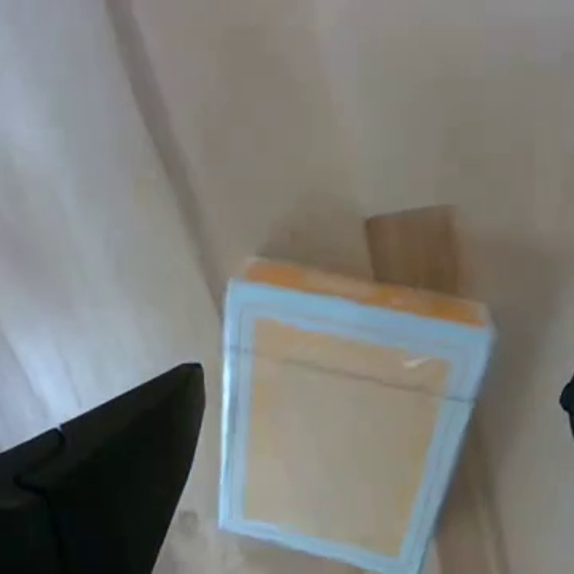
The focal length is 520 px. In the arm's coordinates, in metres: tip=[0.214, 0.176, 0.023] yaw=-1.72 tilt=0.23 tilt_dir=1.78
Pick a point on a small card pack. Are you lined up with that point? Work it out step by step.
Small card pack: pixel (353, 418)
Spot straight below the gripper: (393, 341)
Error right in the image ≈ -0.010 m
Error up in the image ≈ -0.026 m
Image right, in the arm's axes = (cos(yaw), sin(yaw)) = (cos(-1.72), sin(-1.72)) = (-0.149, -0.989)
Image up, in the arm's axes = (-sin(yaw), cos(yaw)) = (0.989, -0.149)
Move = error right × image right + error up × image up = -0.010 × (-0.149, -0.989) + (-0.026) × (0.989, -0.149) = (-0.024, 0.014) m
Goal = tip + move = (0.214, 0.176) + (-0.024, 0.014) = (0.190, 0.190) m
Length of the move = √((-0.024)² + 0.014²) = 0.028 m
Lined up (within 0.02 m)? 0.028 ≥ 0.02, so no
